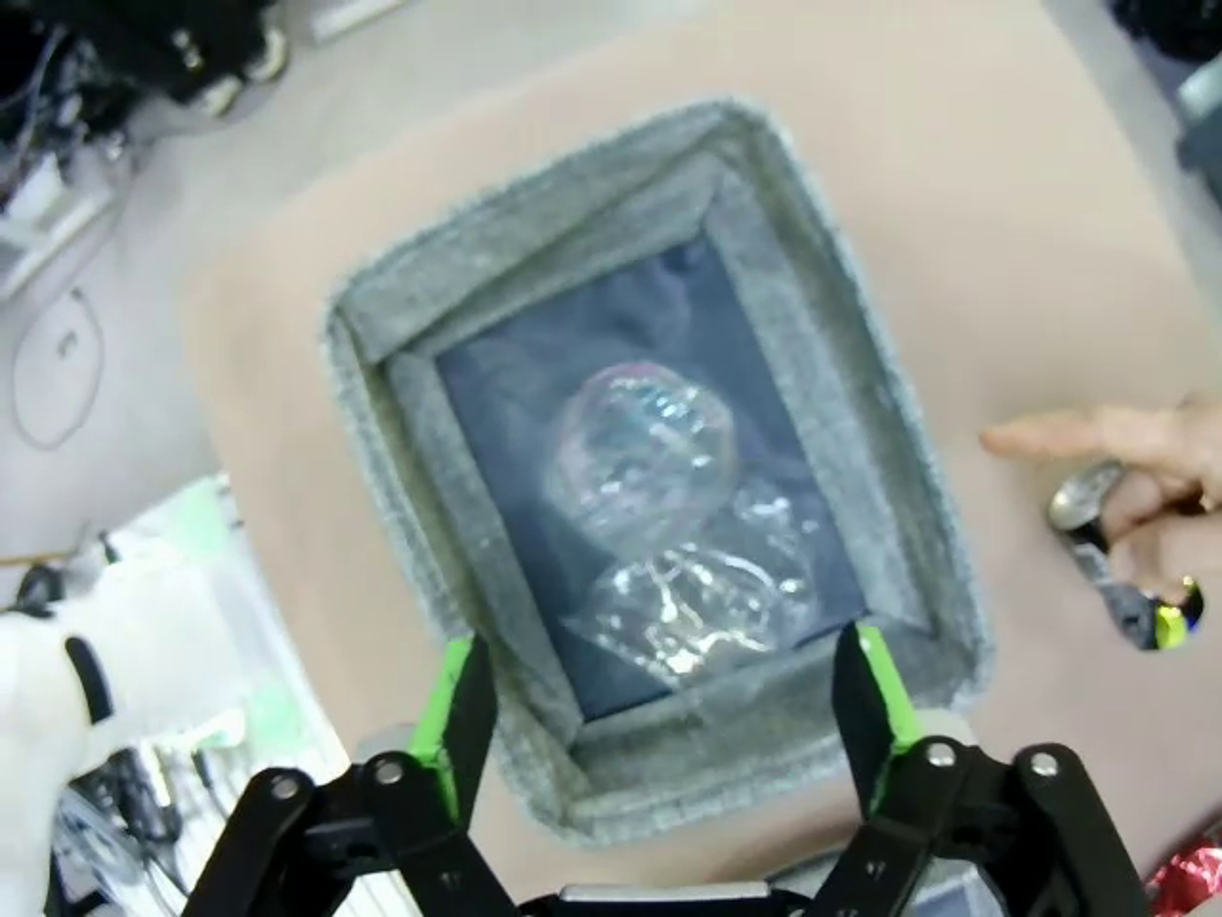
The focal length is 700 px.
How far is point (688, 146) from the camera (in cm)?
29.0
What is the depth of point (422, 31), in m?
1.27
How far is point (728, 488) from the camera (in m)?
0.34
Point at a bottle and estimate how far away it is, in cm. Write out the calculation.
Pixel: (640, 449)
Opposite edges: (557, 415), (721, 506)
Size in the image = sqrt((721 - 557)^2 + (506 - 415)^2) = 188 px
Physical size ≈ 9.3 cm
Depth = focal length * physical size / size in the image = 700 * 9.3 / 188 = 34.6 cm
